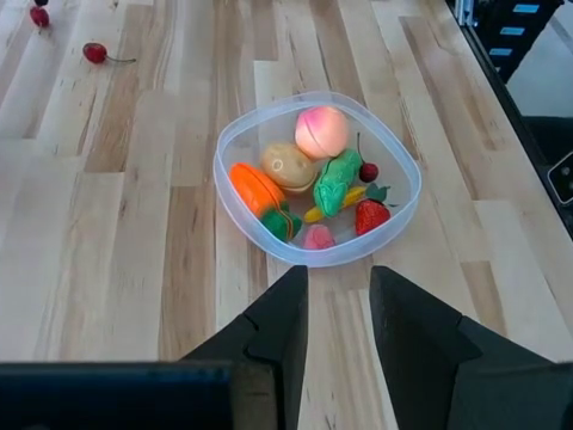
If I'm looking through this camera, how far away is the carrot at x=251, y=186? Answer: The depth of the carrot at x=251, y=186 is 13 in.
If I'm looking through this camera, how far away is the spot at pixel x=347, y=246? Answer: The depth of the spot at pixel x=347, y=246 is 13 in.
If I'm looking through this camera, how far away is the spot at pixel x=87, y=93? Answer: The depth of the spot at pixel x=87, y=93 is 18 in.
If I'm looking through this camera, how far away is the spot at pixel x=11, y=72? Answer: The depth of the spot at pixel x=11, y=72 is 18 in.
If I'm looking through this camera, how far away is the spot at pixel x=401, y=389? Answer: The depth of the spot at pixel x=401, y=389 is 3 in.
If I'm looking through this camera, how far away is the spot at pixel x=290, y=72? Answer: The depth of the spot at pixel x=290, y=72 is 20 in.
